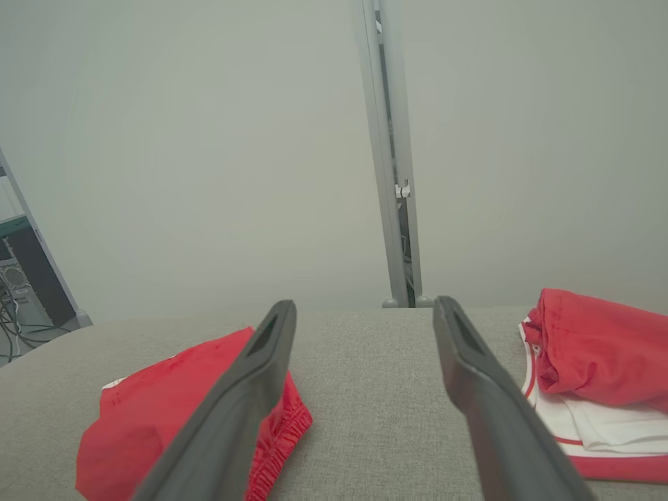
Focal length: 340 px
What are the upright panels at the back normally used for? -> Dividing or screening off a space.
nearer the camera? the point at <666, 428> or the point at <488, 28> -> The point at <666, 428>
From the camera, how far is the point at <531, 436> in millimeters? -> 58 millimeters
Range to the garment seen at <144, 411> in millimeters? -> 229 millimeters
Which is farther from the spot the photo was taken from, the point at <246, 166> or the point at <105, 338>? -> The point at <246, 166>
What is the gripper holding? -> The gripper isn't holding anything.
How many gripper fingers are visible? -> Two gripper fingers are visible.
